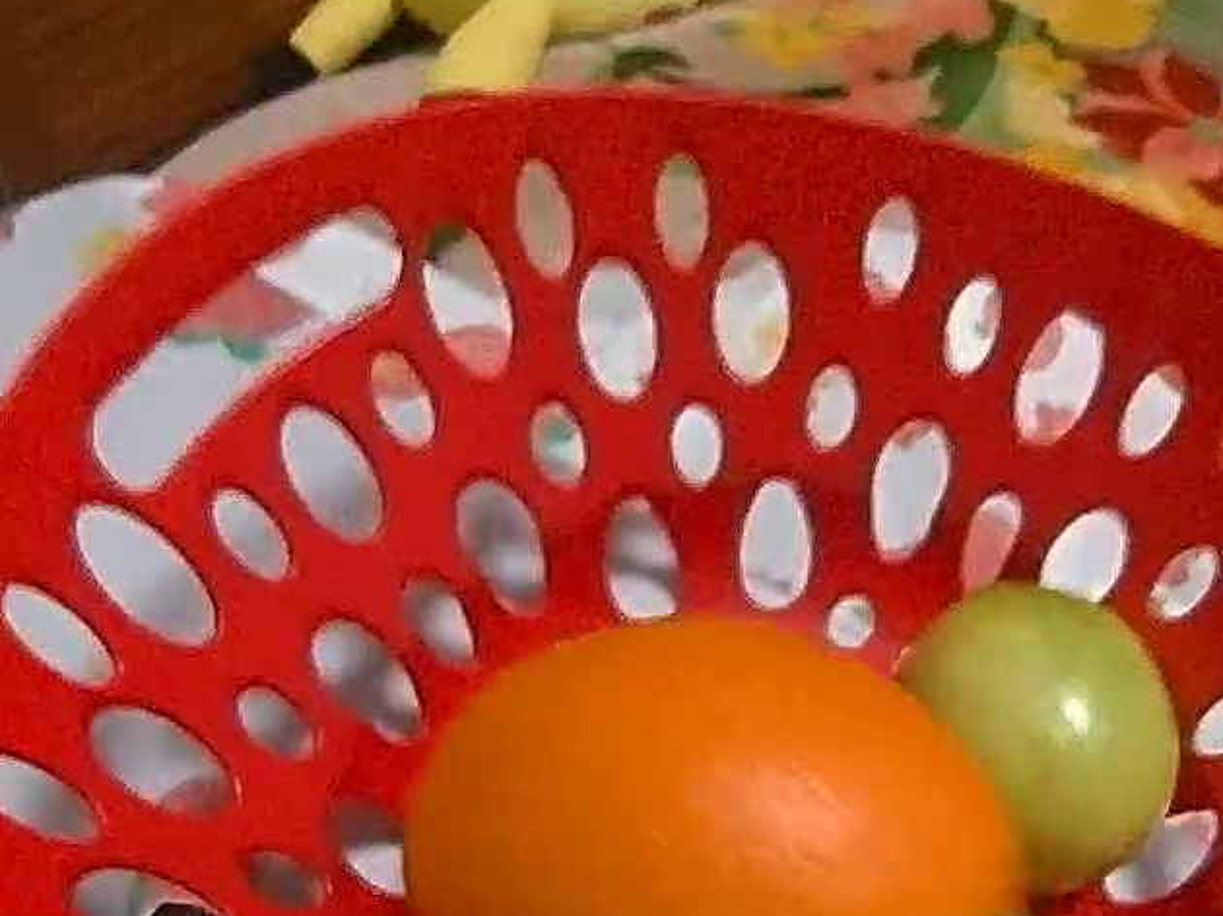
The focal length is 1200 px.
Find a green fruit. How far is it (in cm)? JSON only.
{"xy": [1057, 719], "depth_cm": 18.6}
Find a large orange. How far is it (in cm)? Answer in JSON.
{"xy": [719, 874], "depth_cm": 14.0}
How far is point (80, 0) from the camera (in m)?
0.66
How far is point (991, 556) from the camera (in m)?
0.24
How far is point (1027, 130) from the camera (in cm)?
85.7
